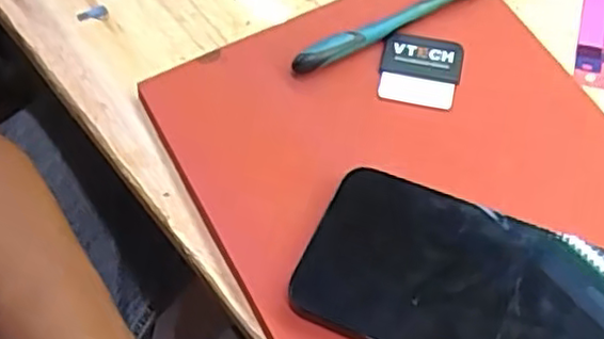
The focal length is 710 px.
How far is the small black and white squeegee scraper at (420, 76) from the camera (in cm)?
35.9
